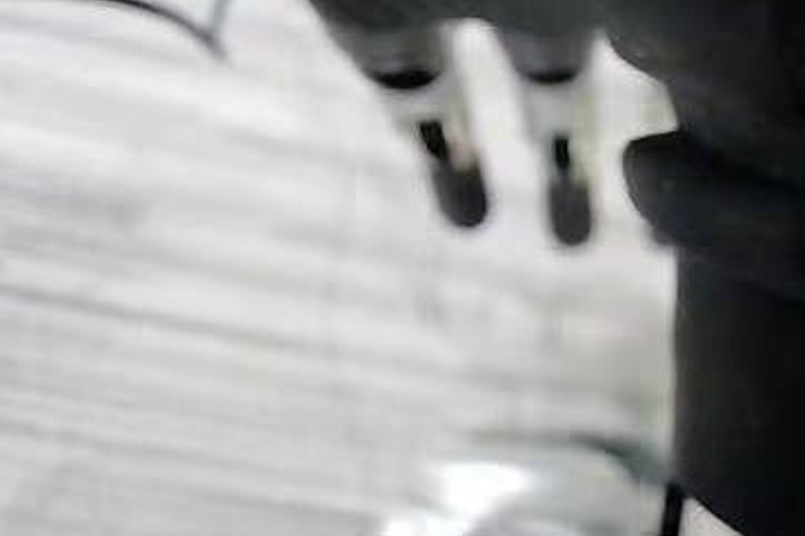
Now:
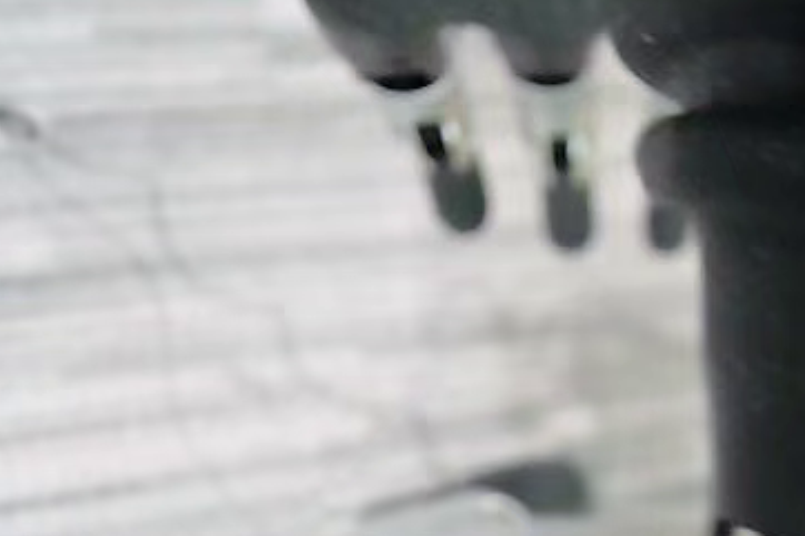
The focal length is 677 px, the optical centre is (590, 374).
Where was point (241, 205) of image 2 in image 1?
hidden
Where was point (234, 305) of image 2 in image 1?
[426, 218]
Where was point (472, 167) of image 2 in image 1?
on the gripper
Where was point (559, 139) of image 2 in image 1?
on the gripper
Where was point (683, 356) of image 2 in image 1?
hidden
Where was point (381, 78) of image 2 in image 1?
on the gripper
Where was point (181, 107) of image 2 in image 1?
hidden
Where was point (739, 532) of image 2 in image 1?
on the gripper
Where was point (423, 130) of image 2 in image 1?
on the gripper
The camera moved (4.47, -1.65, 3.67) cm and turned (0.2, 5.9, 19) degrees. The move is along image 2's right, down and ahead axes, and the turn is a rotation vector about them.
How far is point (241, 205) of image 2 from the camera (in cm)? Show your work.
Same point in image 1: hidden, so can't triangulate
Estimated depth ~ 57.4 cm
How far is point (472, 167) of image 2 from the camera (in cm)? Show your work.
Same point in image 1: it moves with the camera, so can't triangulate
Estimated depth ~ 17.5 cm
